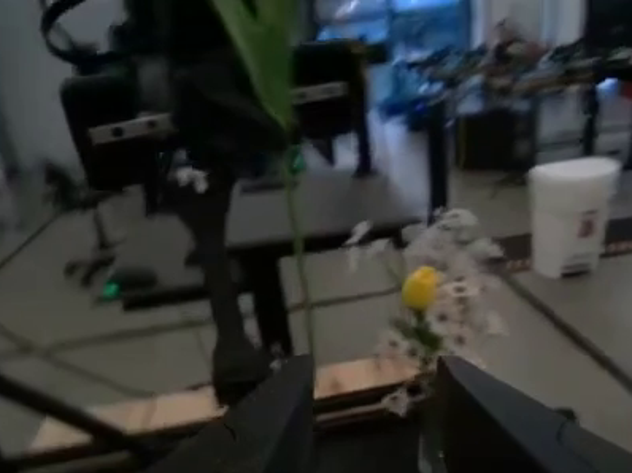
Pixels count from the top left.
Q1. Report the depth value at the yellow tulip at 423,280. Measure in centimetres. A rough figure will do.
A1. 50

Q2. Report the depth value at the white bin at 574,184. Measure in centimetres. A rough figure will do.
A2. 266

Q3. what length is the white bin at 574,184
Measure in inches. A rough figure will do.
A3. 24

